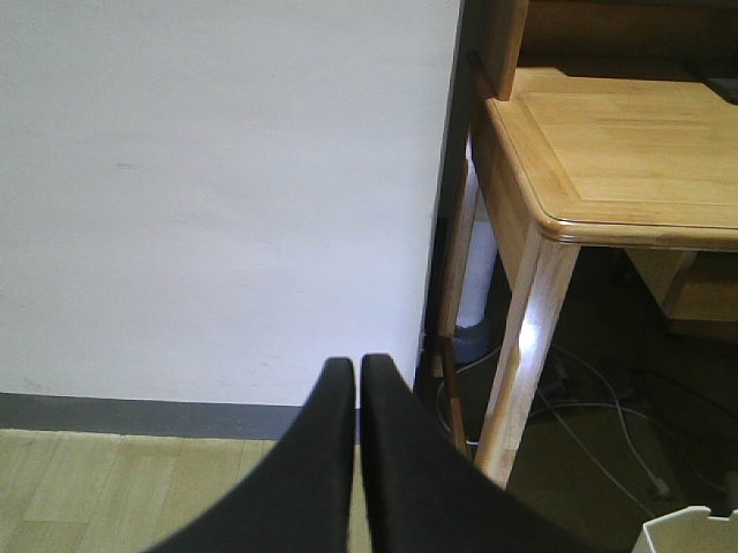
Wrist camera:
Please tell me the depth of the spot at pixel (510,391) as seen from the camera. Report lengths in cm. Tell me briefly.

68.6 cm, roughly.

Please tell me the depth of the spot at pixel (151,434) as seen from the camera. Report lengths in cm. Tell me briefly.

118.2 cm, roughly.

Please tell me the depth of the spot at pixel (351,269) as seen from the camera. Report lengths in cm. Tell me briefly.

92.6 cm, roughly.

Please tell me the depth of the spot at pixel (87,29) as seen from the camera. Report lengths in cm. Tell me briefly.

71.8 cm, roughly.

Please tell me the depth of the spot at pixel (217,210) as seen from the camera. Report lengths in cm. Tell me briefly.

86.9 cm, roughly.

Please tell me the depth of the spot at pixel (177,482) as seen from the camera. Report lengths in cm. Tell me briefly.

109.9 cm, roughly.

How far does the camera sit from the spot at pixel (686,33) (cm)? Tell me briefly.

Roughly 90.3 cm from the viewpoint.

